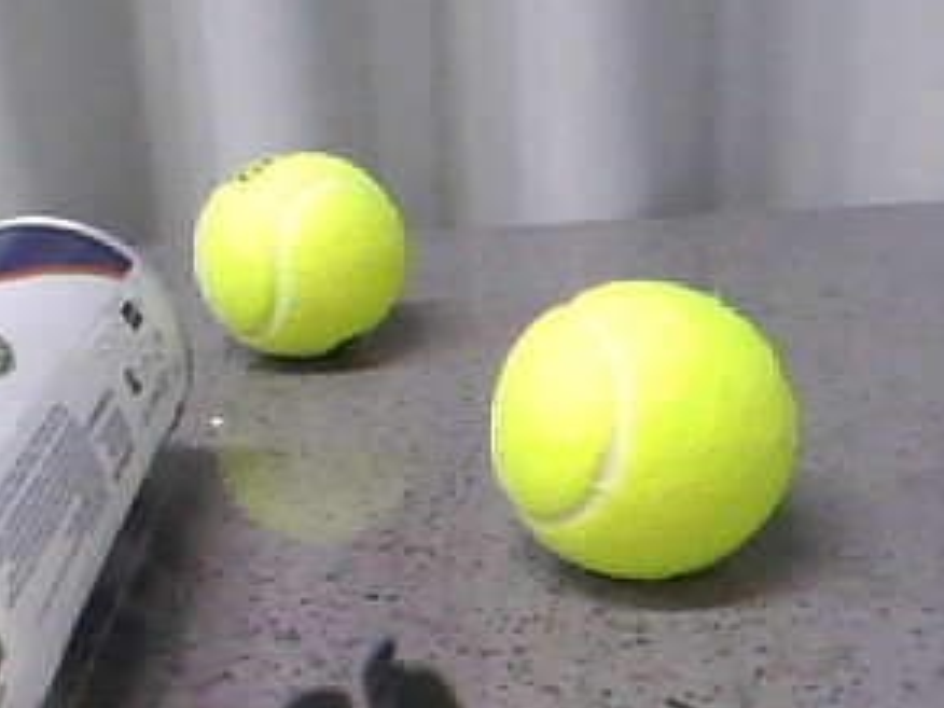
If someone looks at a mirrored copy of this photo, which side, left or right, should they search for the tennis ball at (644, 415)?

Left

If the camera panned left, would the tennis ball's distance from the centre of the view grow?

Yes

